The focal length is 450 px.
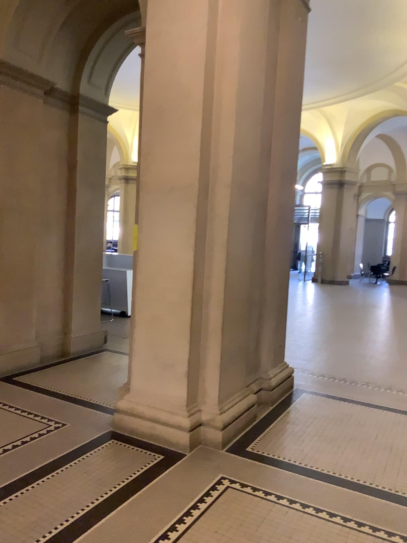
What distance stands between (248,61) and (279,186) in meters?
1.27

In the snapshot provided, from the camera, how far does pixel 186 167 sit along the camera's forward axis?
11.0ft

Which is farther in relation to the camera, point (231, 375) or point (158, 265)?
point (231, 375)

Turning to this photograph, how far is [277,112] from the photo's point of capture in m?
4.23

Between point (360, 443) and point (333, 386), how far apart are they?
1323 mm

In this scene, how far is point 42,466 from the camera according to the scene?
116 inches

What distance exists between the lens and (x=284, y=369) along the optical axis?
469 centimetres

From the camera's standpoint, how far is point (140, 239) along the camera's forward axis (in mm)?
3559

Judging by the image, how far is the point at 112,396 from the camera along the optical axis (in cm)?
425

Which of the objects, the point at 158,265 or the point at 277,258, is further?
the point at 277,258

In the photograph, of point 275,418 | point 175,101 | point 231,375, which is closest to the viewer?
point 175,101

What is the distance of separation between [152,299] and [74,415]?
4.11 feet

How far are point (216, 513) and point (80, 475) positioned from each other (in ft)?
2.99

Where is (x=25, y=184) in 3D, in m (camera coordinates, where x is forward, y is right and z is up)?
(4.89, -1.92, 0.88)

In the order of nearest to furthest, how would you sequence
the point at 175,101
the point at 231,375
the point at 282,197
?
the point at 175,101
the point at 231,375
the point at 282,197

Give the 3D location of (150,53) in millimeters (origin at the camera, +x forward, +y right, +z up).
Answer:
(3484, -403, 1641)

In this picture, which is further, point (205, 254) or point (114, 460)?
point (205, 254)

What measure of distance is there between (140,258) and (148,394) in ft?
3.52

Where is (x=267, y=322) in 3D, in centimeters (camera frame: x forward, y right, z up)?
(437, 62, -55)

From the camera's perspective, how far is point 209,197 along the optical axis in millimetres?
3449

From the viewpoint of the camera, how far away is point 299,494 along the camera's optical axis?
280 cm

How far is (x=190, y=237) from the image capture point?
336 centimetres

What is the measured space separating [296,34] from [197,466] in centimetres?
388
